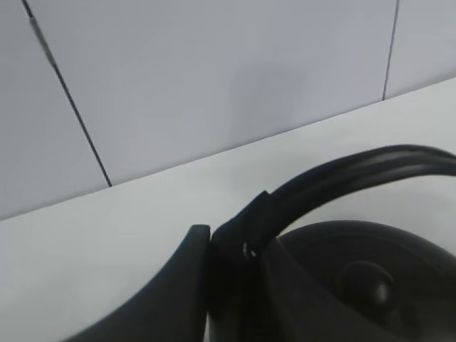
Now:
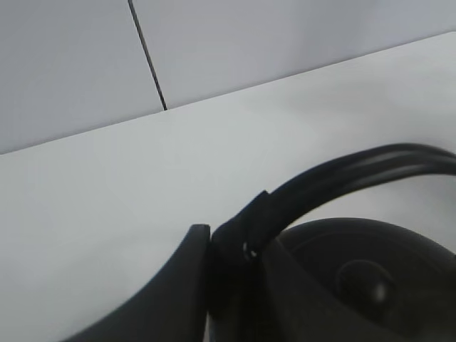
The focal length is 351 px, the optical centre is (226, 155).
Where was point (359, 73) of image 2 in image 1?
[293, 145]
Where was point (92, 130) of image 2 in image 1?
[34, 211]
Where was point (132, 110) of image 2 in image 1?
[76, 189]
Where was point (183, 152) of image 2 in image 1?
[124, 234]
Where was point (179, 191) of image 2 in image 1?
[117, 281]
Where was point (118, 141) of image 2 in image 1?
[59, 223]
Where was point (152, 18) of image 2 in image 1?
[92, 106]
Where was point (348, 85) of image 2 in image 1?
[283, 159]
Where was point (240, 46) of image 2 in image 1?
[181, 125]
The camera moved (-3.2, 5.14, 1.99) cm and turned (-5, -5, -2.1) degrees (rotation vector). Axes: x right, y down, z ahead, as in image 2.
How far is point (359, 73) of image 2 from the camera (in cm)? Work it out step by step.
In image 1: (293, 145)
Lens distortion: small
With the camera's turn undone = (293, 145) rotated by (5, 5, 2.1) degrees = (327, 117)
Disparity in y = 117 - 73 = 44 px
Pixels from centre = 117 - 155 = -38 px
Depth = (focal length * move down - pixels from centre * move ahead) / disparity = (351 * 5.14 - (-38) * 1.99) / 44 = (1804.14 - (-75.62)) / 44 = 1879.76 / 44 = 42.7 cm
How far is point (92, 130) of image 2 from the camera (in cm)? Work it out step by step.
In image 1: (34, 211)
Lens distortion: small
With the camera's turn undone = (34, 211) rotated by (5, 5, 2.1) degrees = (72, 172)
Disparity in y = 172 - 130 = 42 px
Pixels from centre = 172 - 155 = 17 px
Depth = (focal length * move down - pixels from centre * move ahead) / disparity = (351 * 5.14 - 17 * 1.99) / 42 = (1804.14 - 33.83) / 42 = 1770.31 / 42 = 42.2 cm
